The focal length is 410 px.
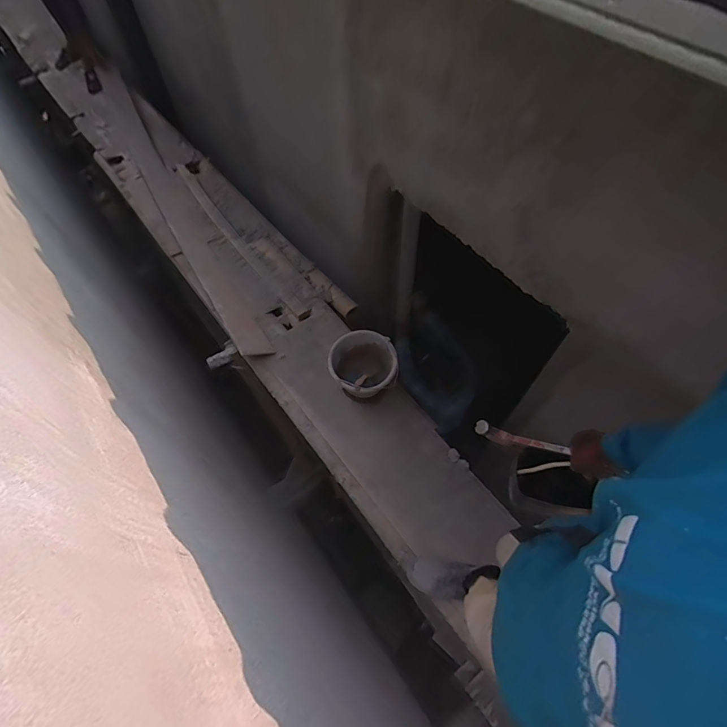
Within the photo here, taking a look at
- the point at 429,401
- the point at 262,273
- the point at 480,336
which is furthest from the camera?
the point at 429,401

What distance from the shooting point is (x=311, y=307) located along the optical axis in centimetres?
168.5

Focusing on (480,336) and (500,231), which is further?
(480,336)

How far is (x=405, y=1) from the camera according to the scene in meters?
0.931

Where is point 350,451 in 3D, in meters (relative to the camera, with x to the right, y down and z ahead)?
(-0.043, 0.300, 1.407)

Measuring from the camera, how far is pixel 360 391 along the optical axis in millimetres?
1371

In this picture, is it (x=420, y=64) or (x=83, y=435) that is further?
(x=420, y=64)

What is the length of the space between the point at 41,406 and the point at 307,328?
48.82 inches

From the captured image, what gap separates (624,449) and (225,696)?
54.6cm

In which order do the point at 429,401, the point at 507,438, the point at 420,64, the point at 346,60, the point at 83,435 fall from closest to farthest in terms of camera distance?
the point at 83,435, the point at 507,438, the point at 420,64, the point at 346,60, the point at 429,401

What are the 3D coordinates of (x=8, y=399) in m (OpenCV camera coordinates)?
(-0.315, 0.032, 0.366)

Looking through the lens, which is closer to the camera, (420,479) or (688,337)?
(688,337)

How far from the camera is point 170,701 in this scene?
0.311 meters

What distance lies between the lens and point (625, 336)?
0.975m

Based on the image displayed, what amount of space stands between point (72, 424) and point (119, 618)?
9.28 inches

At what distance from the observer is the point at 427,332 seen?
2105mm

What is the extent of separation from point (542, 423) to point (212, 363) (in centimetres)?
129.7

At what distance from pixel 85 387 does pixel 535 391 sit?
1175 mm

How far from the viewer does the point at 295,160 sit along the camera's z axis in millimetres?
1773

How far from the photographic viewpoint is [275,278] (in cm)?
177.3

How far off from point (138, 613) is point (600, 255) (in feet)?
3.041

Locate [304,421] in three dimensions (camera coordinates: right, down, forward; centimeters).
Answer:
(-21.2, 21.0, 149.7)

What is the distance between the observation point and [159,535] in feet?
1.603
